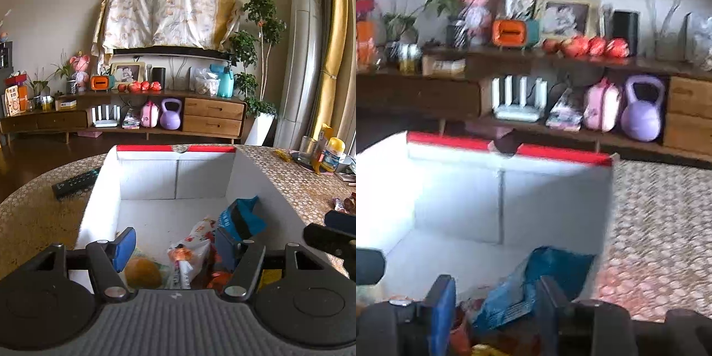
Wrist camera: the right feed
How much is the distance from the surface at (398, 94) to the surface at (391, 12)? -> 0.59 meters
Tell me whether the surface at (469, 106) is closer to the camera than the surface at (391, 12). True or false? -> true
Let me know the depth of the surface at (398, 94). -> 2.01 meters
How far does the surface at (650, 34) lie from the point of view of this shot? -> 1.77 meters
